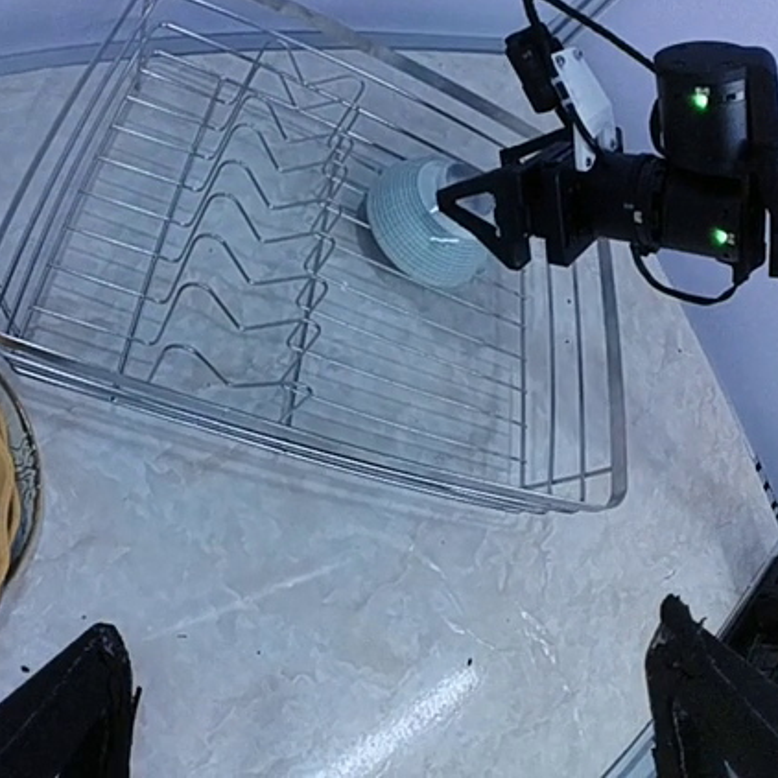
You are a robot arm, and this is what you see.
Q1. With x increasing rightward, is the step dx from the dish rack @ x=187, y=270 to the image centre positive?
Options: yes | no
A1. yes

Q2. If the dish rack @ x=187, y=270 were shoved to the left across the picture, would it head toward the middle or the edge?
Options: the edge | the middle
A2. the edge

